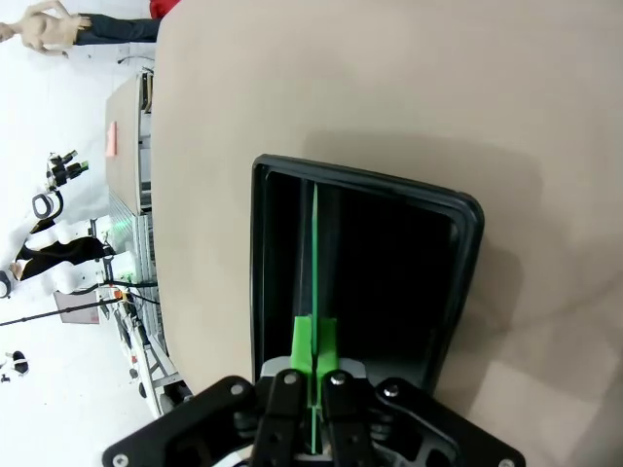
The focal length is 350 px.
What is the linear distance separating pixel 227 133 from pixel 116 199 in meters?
1.794

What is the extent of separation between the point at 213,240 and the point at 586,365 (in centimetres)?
32.0

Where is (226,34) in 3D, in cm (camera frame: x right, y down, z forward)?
(-7.7, -18.8, 26.9)

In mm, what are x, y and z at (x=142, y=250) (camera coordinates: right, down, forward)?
(-741, 34, 1403)

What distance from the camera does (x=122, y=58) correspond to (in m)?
2.354

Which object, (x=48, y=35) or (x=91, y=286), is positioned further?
(x=48, y=35)

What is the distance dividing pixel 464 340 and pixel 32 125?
123.60 inches

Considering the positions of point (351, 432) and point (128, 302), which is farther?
point (128, 302)

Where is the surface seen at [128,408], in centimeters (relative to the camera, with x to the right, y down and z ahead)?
(-176.3, 158.7, 274.9)

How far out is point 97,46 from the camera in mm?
2177

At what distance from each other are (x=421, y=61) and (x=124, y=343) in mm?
2531

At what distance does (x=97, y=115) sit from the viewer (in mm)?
2383

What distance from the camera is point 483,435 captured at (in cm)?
7.3

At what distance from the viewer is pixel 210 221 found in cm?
33.8

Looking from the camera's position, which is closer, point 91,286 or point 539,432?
point 539,432

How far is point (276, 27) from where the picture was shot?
0.213 m

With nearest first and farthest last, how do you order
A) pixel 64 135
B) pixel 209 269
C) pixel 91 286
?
pixel 209 269, pixel 91 286, pixel 64 135

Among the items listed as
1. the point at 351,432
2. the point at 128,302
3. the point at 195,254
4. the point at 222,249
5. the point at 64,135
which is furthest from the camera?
the point at 64,135

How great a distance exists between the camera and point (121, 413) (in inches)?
106.68

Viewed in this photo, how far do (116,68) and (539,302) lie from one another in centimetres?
321.1

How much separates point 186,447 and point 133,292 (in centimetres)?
158.6

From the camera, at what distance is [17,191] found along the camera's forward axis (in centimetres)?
207.1

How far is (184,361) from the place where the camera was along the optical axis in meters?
0.516
